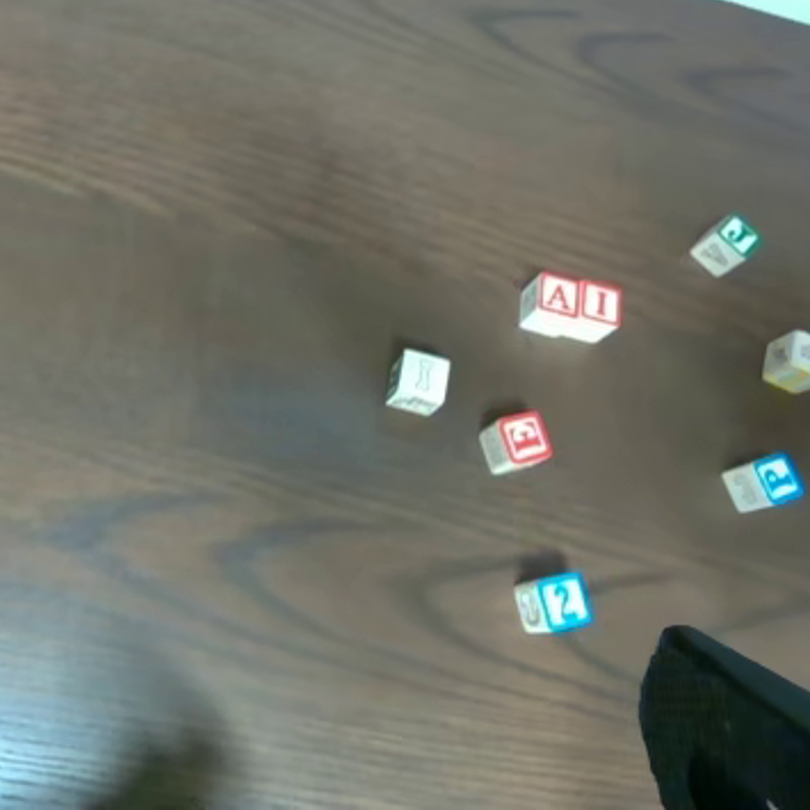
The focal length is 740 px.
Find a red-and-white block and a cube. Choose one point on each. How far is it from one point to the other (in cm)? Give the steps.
Red-and-white block: at (569, 306), depth ≈ 49.8 cm
Cube: at (760, 482), depth ≈ 48.4 cm
Difference across the image ≈ 16.9 cm
Depth difference = 49.8 - 48.4 = 1.4 cm
Straight-line distance = √(difference across the image² + depth difference²) = √(16.9² + 1.4²) = 17.0 cm
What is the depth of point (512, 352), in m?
0.515
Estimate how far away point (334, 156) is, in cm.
53.8
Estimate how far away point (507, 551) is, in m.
0.469
